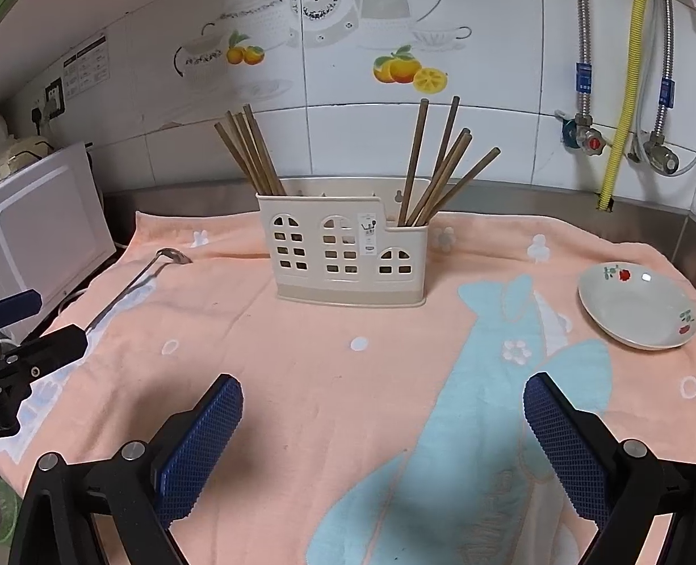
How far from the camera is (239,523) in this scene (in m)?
0.216

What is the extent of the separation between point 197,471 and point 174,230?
60.7 centimetres

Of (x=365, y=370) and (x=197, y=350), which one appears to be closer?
(x=365, y=370)

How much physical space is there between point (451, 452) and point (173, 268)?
1.592 ft

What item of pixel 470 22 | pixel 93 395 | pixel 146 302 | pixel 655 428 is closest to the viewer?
pixel 655 428

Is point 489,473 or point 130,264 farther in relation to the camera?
point 130,264

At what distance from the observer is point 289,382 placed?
0.339 meters

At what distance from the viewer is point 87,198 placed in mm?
510

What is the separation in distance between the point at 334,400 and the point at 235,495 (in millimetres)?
130

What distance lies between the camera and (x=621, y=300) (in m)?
0.370

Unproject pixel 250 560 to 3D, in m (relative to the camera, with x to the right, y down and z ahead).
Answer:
(-0.078, 0.204, 0.190)

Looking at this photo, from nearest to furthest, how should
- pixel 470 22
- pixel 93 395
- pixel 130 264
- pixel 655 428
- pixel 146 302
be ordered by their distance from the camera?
pixel 655 428 < pixel 93 395 < pixel 470 22 < pixel 146 302 < pixel 130 264

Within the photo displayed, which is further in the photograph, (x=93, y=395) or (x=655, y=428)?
(x=93, y=395)

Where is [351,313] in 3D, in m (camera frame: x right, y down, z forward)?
(0.004, 0.038, 0.423)

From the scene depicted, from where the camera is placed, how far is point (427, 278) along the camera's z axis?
47.3 centimetres

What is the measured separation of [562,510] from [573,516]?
1.2cm

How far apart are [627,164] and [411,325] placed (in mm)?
415

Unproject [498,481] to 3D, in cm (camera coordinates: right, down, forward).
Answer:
(11.6, 16.0, 22.7)

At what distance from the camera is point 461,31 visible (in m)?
0.353

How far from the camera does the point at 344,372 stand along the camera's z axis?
0.347m

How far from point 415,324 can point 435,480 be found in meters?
0.194

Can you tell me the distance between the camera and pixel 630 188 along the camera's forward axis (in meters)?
0.399

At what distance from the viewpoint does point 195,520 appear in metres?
0.215
